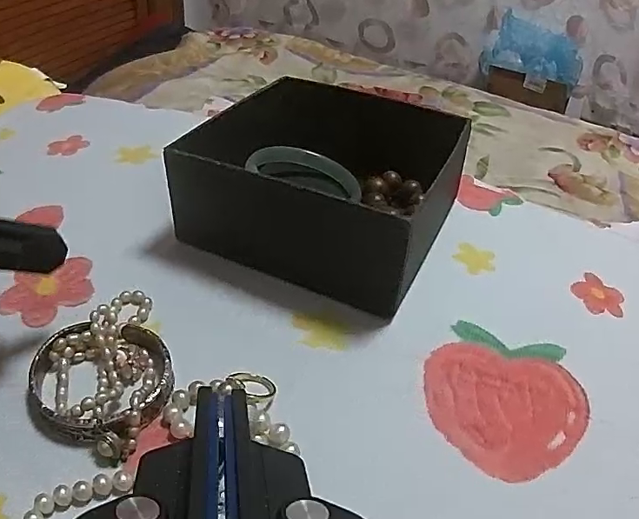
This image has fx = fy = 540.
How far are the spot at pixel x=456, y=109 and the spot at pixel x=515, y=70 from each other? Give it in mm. about 705 mm
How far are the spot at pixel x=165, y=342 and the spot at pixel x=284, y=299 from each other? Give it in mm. about 61 mm
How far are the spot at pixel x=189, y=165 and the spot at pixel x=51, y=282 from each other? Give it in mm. about 96 mm
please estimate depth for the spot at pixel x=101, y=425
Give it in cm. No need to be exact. about 18 cm
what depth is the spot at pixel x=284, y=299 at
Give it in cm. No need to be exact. about 26 cm
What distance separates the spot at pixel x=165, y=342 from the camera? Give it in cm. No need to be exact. about 23 cm
